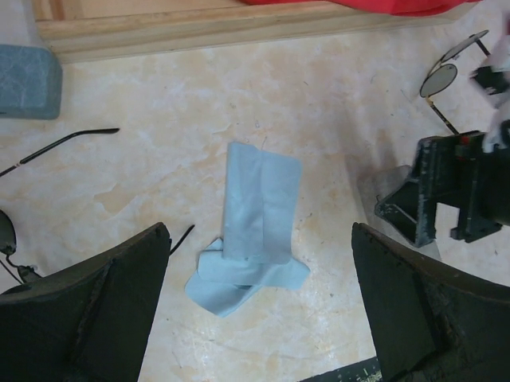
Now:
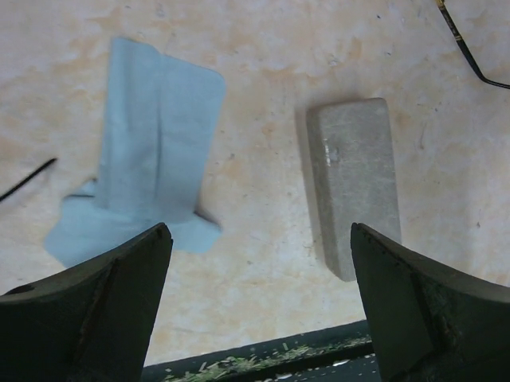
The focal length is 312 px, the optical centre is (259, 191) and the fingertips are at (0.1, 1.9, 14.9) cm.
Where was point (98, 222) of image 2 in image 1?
[224, 269]
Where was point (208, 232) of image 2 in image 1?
[300, 272]
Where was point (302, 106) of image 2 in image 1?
[353, 176]
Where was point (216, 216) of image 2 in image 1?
[304, 259]
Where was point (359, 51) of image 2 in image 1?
[384, 136]
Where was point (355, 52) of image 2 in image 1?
[381, 137]
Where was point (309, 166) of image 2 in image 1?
[364, 218]
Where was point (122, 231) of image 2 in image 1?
[241, 275]
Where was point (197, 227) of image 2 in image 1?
[293, 268]
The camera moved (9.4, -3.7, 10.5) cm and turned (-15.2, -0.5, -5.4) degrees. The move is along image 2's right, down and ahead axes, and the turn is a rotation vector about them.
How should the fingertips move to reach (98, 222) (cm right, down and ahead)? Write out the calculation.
Match in image 1: (224, 269)
Lens distortion: small
Without the rotation = (224, 269) rotated by (15.2, 0.5, 5.4) degrees = (225, 181)
Disparity in x = 225 - 98 = 127 px
Pixels from centre = 225 - 259 = -34 px
Depth = (focal length × move right - pixels from centre × move ahead) / disparity = (312 × 9.4 - (-34) × 10.5) / 127 = (2932.8 - (-357)) / 127 = 3289.8 / 127 = 25.9 cm
Right of the camera = (x - centre x) × depth / focal length = (98 - 259) × 25.9 / 312 = -13.4 cm
Down from the camera = (y - centre y) × depth / focal length = (222 - 191) × 25.9 / 312 = 2.6 cm
From the fingertips = (right, down, depth) - fingertips = (-13.4, 2.6, 25.9) - (0.1, 1.9, 14.9) = (-13.5, 0.7, 11.0) cm
Between the fingers? no
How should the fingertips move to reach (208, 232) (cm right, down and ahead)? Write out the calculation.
Match in image 1: (300, 272)
Lens distortion: small
Without the rotation = (300, 272) rotated by (15.2, 0.5, 5.4) degrees = (298, 191)
Disparity in x = 298 - 208 = 90 px
Pixels from centre = 298 - 259 = 39 px
Depth = (focal length × move right - pixels from centre × move ahead) / disparity = (312 × 9.4 - 39 × 10.5) / 90 = (2932.8 - 409.5) / 90 = 2523.3 / 90 = 28.0 cm
Right of the camera = (x - centre x) × depth / focal length = (208 - 259) × 28.0 / 312 = -4.6 cm
Down from the camera = (y - centre y) × depth / focal length = (232 - 191) × 28.0 / 312 = 3.7 cm
From the fingertips = (right, down, depth) - fingertips = (-4.6, 3.7, 28.0) - (0.1, 1.9, 14.9) = (-4.7, 1.8, 13.1) cm
Between the fingers? no
